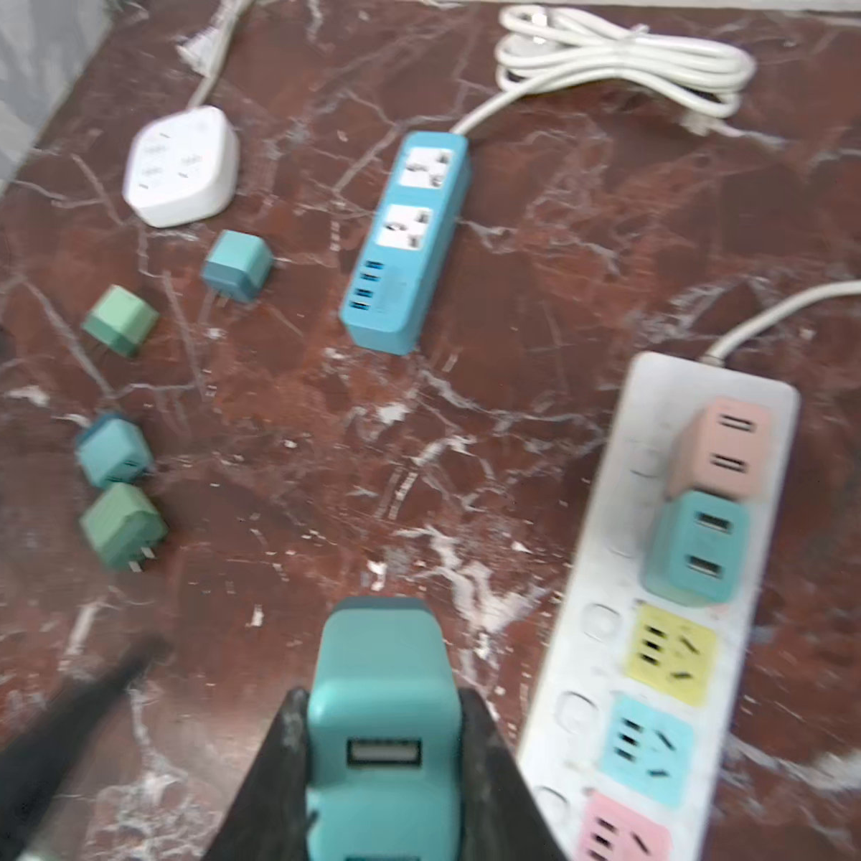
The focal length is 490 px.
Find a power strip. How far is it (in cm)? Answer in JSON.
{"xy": [621, 751], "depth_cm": 22.6}
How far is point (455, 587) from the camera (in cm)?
29.6
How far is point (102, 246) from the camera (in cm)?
48.1
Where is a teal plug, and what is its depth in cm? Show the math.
Location: (382, 704)
Endpoints: (308, 729), (459, 730)
Size in the image = sqrt((459 - 308)^2 + (730 - 729)^2) = 151 px
Real size: about 2.5 cm
Distance from the camera = focal length * real size / size in the image = 490 * 2.5 / 151 = 8.1 cm
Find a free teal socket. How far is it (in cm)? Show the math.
Location: (239, 261)
Endpoints: (224, 294), (251, 235)
Size in the image = sqrt((251 - 224)^2 + (294 - 235)^2) = 65 px
Real size: about 5.0 cm
Distance from the camera = focal length * real size / size in the image = 490 * 5.0 / 65 = 37.7 cm
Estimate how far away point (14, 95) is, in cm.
60.8
